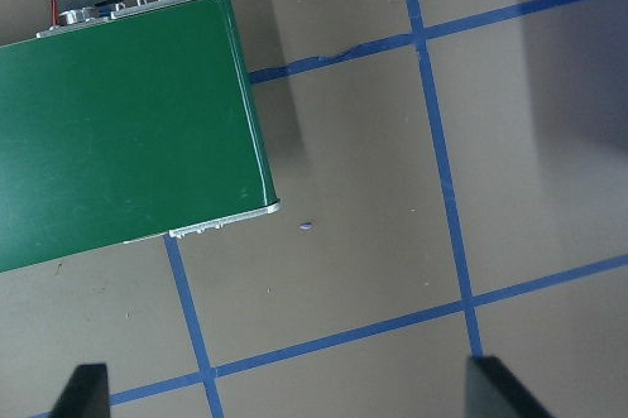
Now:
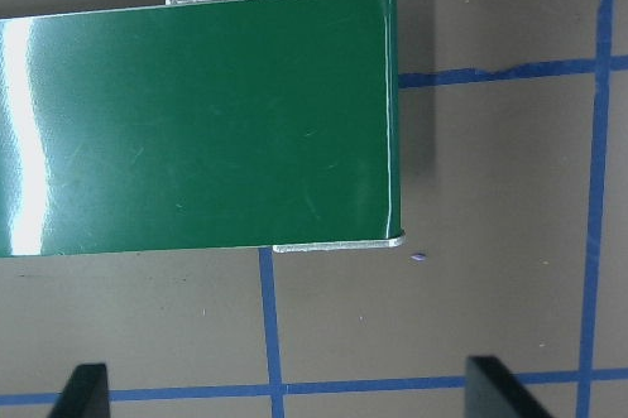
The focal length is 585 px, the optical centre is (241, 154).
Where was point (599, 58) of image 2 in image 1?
[415, 31]
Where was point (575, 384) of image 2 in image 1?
[462, 313]
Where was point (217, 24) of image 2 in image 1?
[85, 47]
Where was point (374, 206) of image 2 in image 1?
[248, 180]
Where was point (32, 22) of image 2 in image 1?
out of view
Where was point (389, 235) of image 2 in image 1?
[267, 203]
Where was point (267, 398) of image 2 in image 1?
[200, 385]
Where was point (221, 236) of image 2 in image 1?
[122, 232]
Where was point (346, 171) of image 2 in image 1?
[219, 154]
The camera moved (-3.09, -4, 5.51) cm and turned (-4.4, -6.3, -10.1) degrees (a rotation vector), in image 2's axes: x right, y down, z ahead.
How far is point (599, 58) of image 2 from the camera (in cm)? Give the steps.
Match in image 1: (415, 31)
Lens distortion: small
With the camera's turn undone = (415, 31) rotated by (4.4, 6.3, 10.1) degrees = (516, 18)
Shift in x = 516 − 599 = -83 px
Pixels from centre = 516 − 241 = 275 px
Depth = (focal length × move right − pixels from centre × move ahead) / shift = (585 × (-3.09) − 275 × 5.51) / (-83) = (-1807.65 − 1515.25) / (-83) = -3322.9 / (-83) = 40.0 cm
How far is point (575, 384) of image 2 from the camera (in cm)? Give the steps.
Match in image 1: (462, 313)
Lens distortion: small
With the camera's turn undone = (462, 313) rotated by (4.4, 6.3, 10.1) degrees = (504, 315)
Shift in x = 504 − 575 = -71 px
Pixels from centre = 504 − 241 = 263 px
Depth = (focal length × move right − pixels from centre × move ahead) / shift = (585 × (-3.09) − 263 × 5.51) / (-71) = (-1807.65 − 1449.13) / (-71) = -3256.78 / (-71) = 45.9 cm
